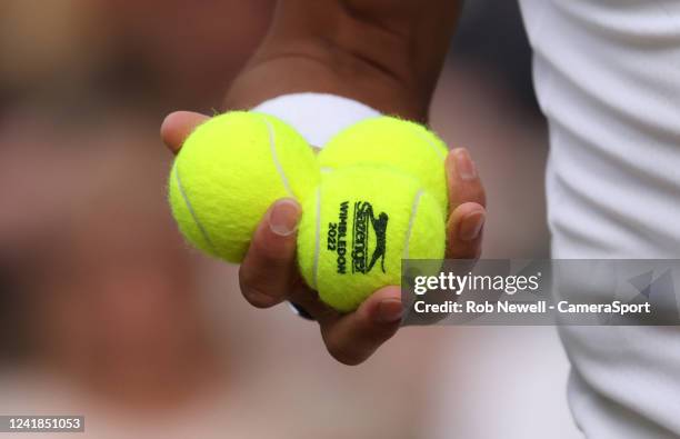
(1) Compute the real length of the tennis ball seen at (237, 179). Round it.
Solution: 7 centimeters
